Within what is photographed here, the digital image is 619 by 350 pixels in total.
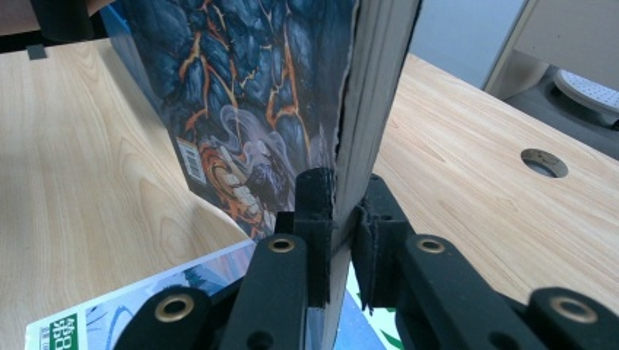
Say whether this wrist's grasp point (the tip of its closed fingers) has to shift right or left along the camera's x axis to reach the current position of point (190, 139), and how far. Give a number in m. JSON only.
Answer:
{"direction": "left", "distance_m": 0.085}

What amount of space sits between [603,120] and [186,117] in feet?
6.748

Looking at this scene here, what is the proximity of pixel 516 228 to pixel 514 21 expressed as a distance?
134.9 centimetres

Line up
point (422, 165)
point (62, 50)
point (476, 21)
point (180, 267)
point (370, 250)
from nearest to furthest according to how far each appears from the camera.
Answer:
1. point (370, 250)
2. point (180, 267)
3. point (422, 165)
4. point (62, 50)
5. point (476, 21)

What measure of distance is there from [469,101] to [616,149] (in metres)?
1.465

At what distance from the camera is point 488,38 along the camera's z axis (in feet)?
4.488

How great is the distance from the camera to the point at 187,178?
9.74 inches

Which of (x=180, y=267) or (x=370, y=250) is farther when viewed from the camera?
(x=180, y=267)

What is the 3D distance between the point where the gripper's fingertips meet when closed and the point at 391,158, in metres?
0.248

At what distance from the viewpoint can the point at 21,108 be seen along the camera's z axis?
367 mm

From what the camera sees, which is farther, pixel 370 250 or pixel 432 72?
pixel 432 72

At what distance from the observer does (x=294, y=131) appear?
0.107 m

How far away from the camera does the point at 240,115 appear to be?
14.9cm

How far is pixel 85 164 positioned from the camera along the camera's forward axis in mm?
310

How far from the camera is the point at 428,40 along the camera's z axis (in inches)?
62.97

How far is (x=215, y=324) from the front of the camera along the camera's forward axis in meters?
0.059

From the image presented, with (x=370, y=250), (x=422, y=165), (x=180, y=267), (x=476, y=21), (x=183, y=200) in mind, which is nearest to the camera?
(x=370, y=250)

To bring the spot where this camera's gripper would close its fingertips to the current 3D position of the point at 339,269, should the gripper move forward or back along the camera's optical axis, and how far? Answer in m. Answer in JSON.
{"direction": "back", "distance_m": 0.021}

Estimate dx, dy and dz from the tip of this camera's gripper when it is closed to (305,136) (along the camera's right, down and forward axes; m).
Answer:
(-0.010, -0.018, -0.014)

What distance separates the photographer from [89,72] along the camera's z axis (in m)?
0.439

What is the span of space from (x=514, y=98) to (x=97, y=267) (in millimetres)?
1941

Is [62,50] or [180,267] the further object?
[62,50]

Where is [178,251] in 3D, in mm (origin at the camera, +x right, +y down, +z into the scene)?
(-102, 60, 248)

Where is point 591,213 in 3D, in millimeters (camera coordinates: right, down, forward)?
(276, 38, 307)

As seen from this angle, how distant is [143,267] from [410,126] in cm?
32.2

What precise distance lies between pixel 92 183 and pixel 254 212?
196mm

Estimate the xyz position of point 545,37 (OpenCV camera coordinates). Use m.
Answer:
(0.924, -0.538, 1.231)
